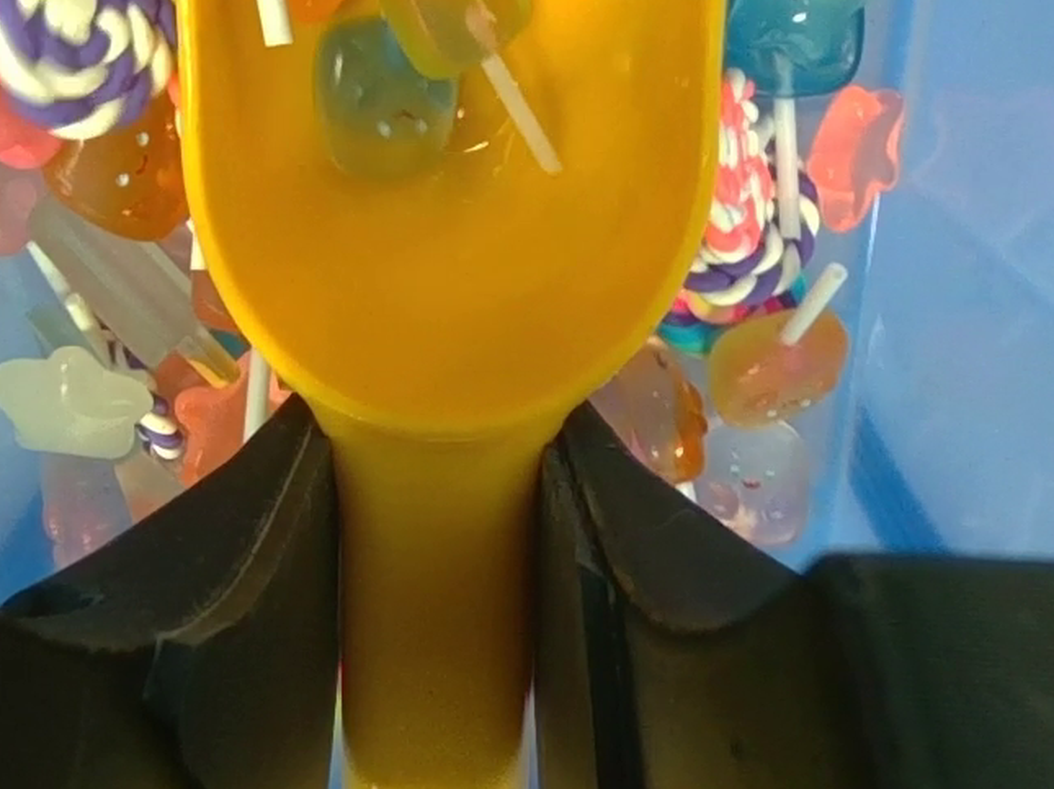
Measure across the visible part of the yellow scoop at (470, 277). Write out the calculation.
Real size ~ 5.0 cm
Edges: (214, 271), (679, 282)
Size in the image = sqrt((679 - 214)**2 + (282 - 271)**2) = 465 px
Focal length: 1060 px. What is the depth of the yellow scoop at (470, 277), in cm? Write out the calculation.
Depth = focal length * real size / size in the image = 1060 * 5.0 / 465 = 11.4 cm
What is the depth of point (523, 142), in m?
0.128
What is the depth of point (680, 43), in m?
0.113
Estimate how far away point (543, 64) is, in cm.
12.6
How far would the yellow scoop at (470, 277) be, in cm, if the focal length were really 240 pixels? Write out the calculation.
Depth = focal length * real size / size in the image = 240 * 5.0 / 465 = 2.6 cm
